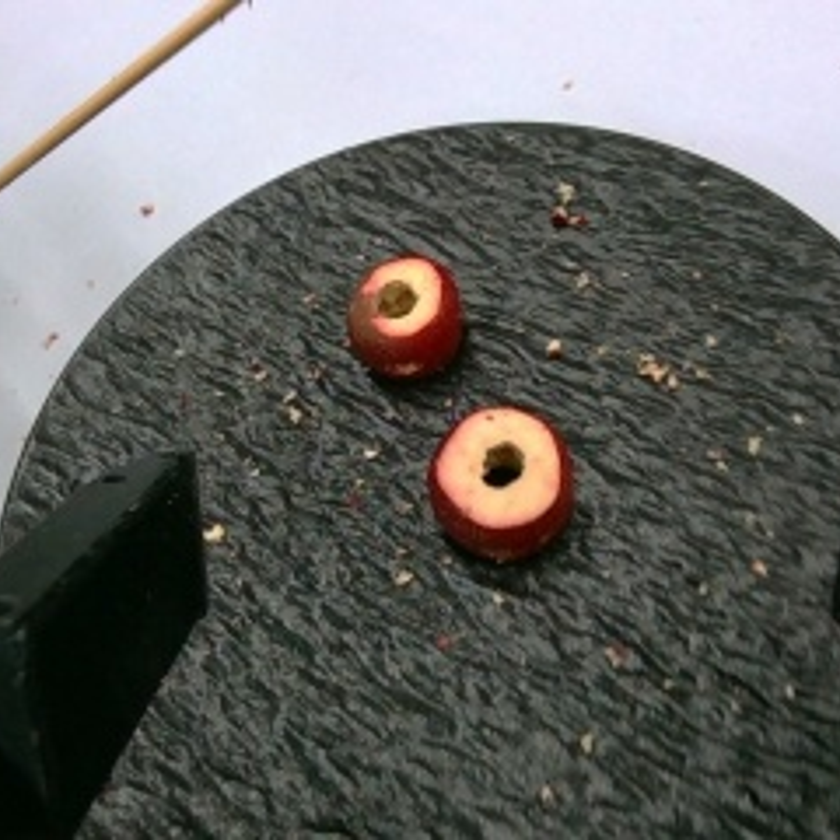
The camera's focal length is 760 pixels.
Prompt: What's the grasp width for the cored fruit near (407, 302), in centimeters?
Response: 2.7

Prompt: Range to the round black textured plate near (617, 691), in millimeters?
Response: 148

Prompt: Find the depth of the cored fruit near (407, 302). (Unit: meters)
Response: 0.191

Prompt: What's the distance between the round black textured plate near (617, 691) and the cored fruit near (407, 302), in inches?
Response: 4.0

